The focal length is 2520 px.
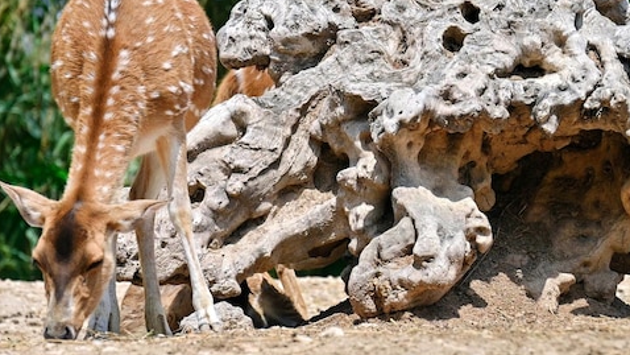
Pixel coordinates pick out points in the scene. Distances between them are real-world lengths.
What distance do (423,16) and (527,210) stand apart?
1240 millimetres

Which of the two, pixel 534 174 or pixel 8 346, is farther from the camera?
pixel 534 174

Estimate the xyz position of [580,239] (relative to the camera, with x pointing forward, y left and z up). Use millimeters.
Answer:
(12317, -1295, -302)

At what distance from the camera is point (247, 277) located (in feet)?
40.9

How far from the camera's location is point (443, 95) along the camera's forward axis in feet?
35.9

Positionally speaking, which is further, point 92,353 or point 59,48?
point 59,48

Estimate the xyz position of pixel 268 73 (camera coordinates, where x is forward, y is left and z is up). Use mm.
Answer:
(12820, 238, 529)

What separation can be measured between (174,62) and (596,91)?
2316 mm

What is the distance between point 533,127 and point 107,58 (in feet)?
6.54

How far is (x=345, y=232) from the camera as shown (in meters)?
12.0

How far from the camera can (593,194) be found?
12568 millimetres

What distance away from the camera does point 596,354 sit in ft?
28.9

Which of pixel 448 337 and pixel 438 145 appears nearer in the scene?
pixel 448 337

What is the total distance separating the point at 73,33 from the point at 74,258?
2.25 meters

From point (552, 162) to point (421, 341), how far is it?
11.7 ft

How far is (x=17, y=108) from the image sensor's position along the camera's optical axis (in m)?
22.5

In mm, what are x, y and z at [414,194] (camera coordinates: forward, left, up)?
(11095, -437, -75)

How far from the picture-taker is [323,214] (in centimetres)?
1192

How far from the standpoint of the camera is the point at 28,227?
22.6 m

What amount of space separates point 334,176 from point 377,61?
0.67 metres

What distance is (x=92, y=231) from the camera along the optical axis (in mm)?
10559
